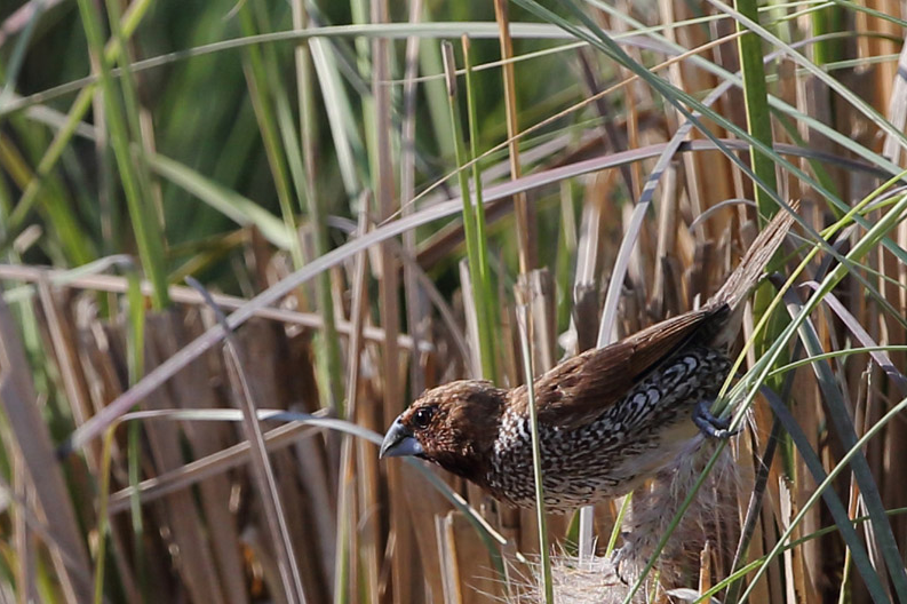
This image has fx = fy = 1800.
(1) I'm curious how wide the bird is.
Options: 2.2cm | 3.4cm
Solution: 3.4cm
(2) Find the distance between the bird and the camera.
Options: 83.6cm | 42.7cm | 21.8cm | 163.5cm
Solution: 42.7cm
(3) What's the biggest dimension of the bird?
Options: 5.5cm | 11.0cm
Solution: 11.0cm
